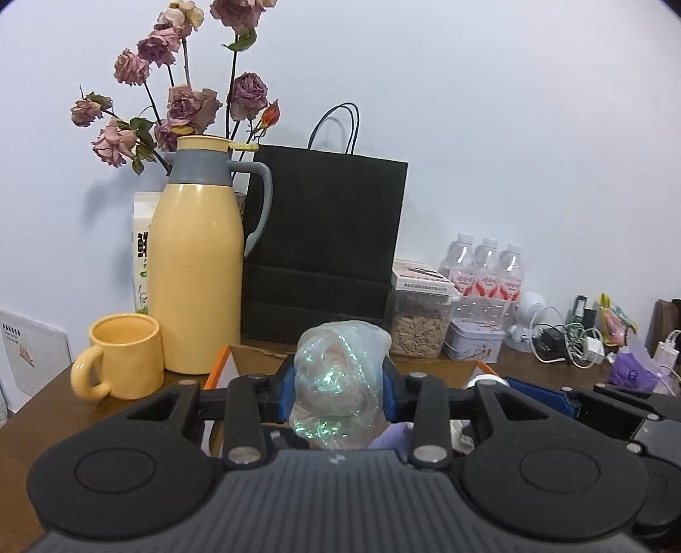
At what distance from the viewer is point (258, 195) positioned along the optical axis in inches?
19.47

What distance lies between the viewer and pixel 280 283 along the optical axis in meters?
0.521

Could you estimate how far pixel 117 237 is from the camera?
592 millimetres

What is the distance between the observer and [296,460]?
0.058 m

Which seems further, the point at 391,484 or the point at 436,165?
the point at 436,165

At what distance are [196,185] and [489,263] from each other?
568mm

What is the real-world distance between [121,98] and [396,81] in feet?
2.019

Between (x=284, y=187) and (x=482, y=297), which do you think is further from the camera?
(x=482, y=297)

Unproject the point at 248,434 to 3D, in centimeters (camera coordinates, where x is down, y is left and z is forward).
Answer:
(3.6, 2.1, 6.7)

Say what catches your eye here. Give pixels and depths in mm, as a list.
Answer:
- crumpled iridescent plastic bag (339, 383): 121 mm
- orange-edged cardboard box (221, 362): 308 mm

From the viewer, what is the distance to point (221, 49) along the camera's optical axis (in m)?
0.499

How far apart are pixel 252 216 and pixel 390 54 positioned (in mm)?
439

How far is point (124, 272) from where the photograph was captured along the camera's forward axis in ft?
2.008

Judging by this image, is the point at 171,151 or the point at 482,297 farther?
the point at 482,297

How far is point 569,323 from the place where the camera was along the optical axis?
26.88 inches

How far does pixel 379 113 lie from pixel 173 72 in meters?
0.452

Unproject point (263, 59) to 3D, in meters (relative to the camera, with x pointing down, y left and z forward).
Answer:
(-0.454, 0.151, 0.514)

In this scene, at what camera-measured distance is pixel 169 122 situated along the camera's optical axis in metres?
0.355
